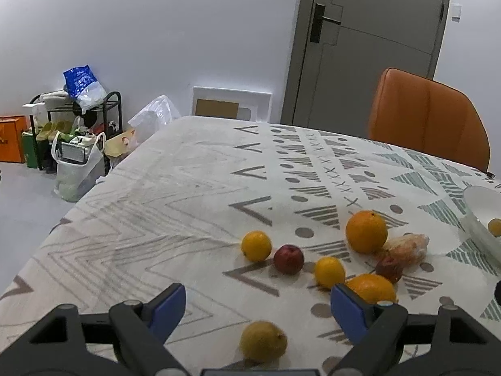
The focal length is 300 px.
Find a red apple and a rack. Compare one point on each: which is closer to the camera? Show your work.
Red apple: at (288, 257), depth ~ 23.5 cm
Rack: at (110, 102), depth ~ 156.9 cm
Compare the depths: 23.5 < 156.9
Answer: red apple
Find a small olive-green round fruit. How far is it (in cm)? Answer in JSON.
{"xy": [263, 342], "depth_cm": 16.3}
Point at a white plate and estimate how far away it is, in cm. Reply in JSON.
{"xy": [486, 204], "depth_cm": 36.3}
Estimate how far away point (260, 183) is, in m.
0.347
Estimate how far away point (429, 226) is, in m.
0.325
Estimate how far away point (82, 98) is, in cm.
140.2
